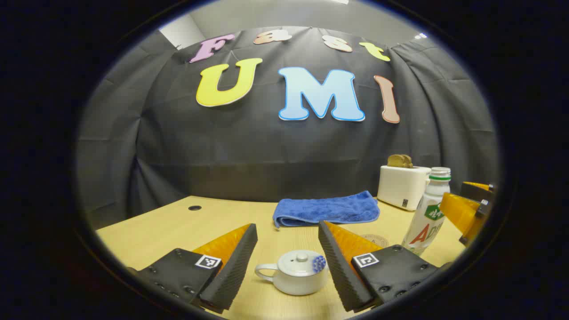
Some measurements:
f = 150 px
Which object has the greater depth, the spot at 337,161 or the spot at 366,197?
spot at 337,161
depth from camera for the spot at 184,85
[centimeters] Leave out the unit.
58.1
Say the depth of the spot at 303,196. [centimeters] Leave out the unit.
66.3
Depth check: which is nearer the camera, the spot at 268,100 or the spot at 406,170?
spot at 406,170
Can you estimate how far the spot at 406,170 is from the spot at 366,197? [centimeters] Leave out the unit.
20.6
